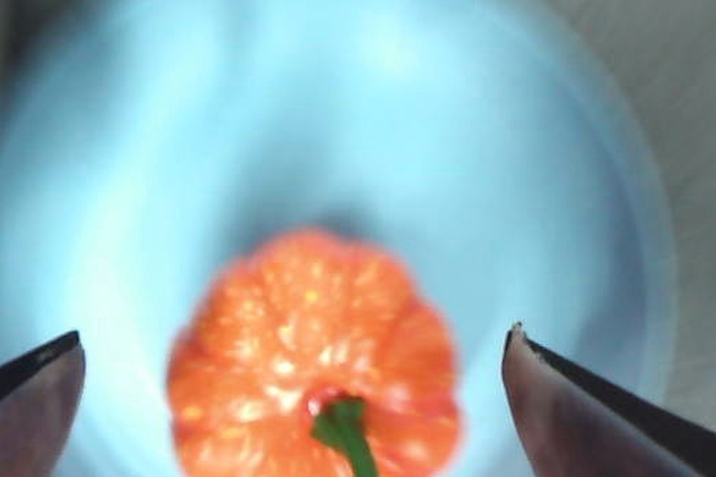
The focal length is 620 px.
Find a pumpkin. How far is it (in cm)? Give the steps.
Pixel: (316, 380)
Edge pixels: (169, 397), (456, 369)
Apparent size = √((456 - 169)² + (397 - 369)²) = 288 px
Real size ≈ 6.9 cm
Depth = focal length · real size / apparent size = 620 · 6.9 / 288 = 14.9 cm
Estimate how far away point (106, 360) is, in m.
0.199
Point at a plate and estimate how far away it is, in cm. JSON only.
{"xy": [298, 107], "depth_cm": 20.3}
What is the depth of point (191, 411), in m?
0.146
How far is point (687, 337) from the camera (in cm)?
20.3
